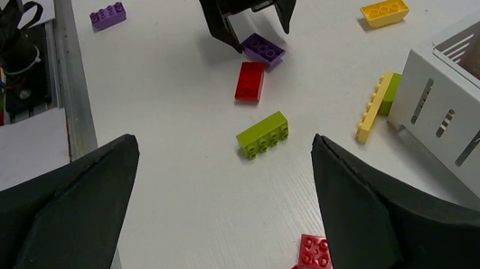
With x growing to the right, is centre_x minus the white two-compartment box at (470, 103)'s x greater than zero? No.
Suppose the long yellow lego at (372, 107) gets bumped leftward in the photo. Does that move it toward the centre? Yes.
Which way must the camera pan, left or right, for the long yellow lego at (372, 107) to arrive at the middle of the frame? Right.
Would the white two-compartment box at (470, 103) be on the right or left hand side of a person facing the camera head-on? Left.
